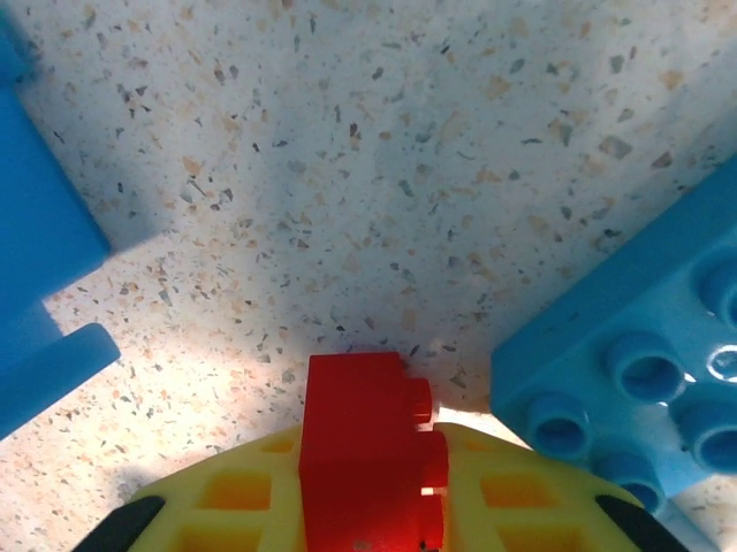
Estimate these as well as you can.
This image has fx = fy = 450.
If I'm looking through this camera, how far away is the red brick seen at <359, 427>? In millimetres, please.
About 77 millimeters.
Find the depth of the spot at <194, 52>. In millimetres, please.
Estimated at 86 millimeters.
What's the camera's distance to the spot at <47, 530>? In millimetres, please.
It's about 167 millimeters away.
I'd like the distance from the camera to the spot at <275, 298>. In millimetres, please.
I'd say 102 millimeters.
Give an estimate of the distance between the spot at <678, 526> and the spot at <369, 300>. In millimetres, please.
81 millimeters or so.
So how far away from us is the spot at <369, 300> in this picture? In millimetres, please.
I'd estimate 96 millimeters.
Can you tell if the spot at <91, 328> is more than 200 millimeters away from the camera? Yes or no?
no
